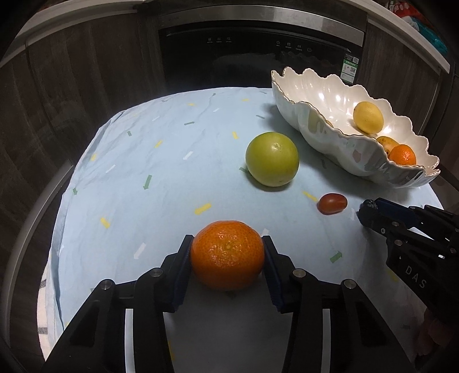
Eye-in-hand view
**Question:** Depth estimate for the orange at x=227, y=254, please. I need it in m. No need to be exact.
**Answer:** 0.09 m

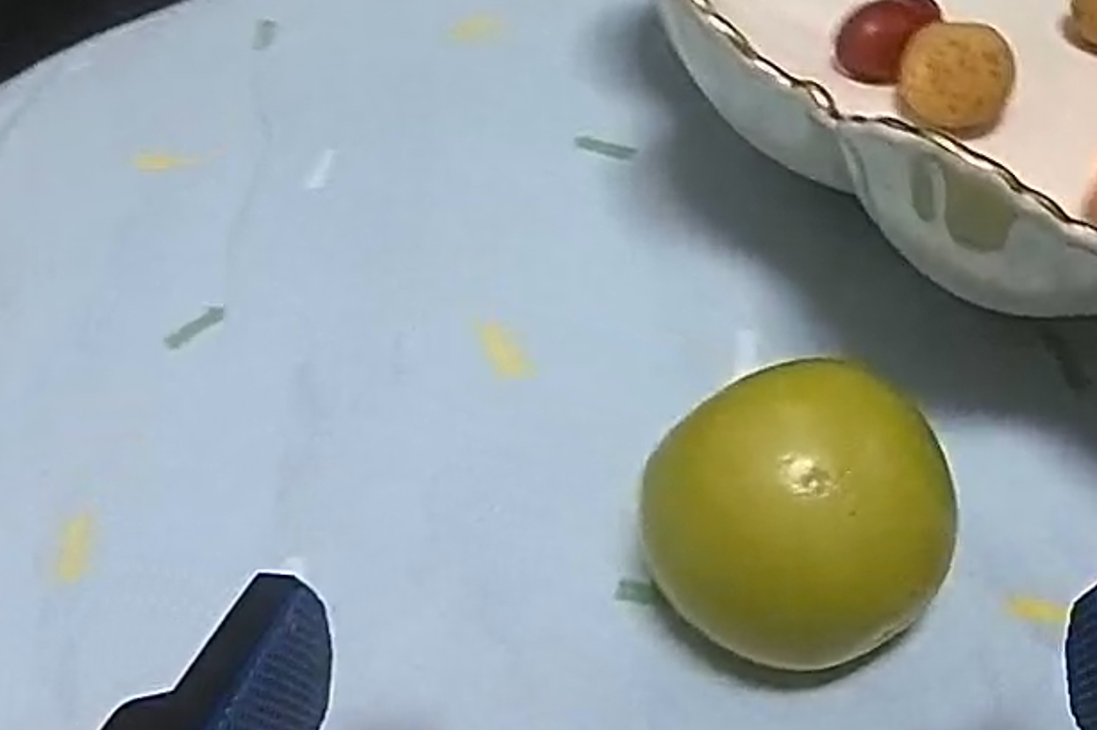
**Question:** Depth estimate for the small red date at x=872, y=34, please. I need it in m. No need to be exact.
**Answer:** 0.25 m

